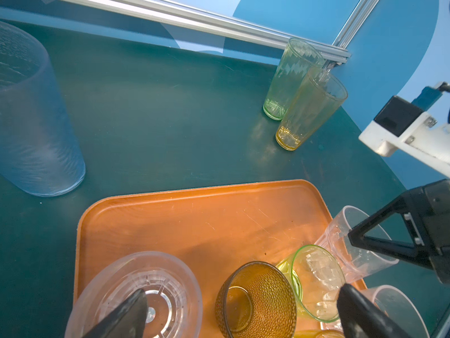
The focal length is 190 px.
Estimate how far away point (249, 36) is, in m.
0.473
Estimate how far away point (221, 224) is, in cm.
27.8
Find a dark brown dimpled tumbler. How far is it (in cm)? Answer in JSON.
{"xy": [255, 303], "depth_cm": 23.1}
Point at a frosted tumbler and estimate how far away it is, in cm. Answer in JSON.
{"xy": [27, 143], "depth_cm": 15.6}
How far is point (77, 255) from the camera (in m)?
0.195
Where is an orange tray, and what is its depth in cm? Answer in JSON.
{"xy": [220, 227], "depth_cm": 27.5}
